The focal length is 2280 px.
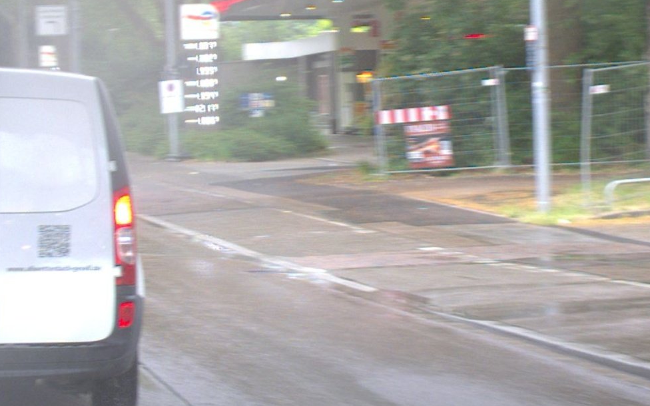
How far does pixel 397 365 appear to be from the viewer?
14744 millimetres

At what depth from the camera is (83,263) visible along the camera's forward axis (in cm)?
1041

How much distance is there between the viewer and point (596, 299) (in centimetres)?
1933

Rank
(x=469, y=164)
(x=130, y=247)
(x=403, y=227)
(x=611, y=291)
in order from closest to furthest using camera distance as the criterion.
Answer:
1. (x=130, y=247)
2. (x=611, y=291)
3. (x=403, y=227)
4. (x=469, y=164)

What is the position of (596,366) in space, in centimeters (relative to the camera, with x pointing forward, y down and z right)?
(1484, 105, 176)

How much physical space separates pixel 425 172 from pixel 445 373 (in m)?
30.0

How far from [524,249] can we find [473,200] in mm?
9266

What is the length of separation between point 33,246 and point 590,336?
272 inches

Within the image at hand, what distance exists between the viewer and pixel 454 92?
43614mm

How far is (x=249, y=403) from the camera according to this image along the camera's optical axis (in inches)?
502

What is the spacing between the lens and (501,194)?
3651 centimetres

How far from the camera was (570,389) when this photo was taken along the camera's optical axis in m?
13.5

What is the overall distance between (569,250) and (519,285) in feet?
16.7

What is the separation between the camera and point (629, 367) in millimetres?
14320

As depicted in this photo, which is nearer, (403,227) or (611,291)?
(611,291)

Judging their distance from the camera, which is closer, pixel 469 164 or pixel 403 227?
pixel 403 227

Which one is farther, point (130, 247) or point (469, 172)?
point (469, 172)

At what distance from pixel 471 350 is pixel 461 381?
64.2 inches

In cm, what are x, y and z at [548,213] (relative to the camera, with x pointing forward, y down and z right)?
(3147, 14, 307)

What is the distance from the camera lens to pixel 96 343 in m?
10.4

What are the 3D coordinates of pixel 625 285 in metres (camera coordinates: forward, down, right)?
(20.62, 0.74, 2.70)

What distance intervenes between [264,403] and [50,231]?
2.72 metres

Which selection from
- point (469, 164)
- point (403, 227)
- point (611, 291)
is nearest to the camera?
point (611, 291)
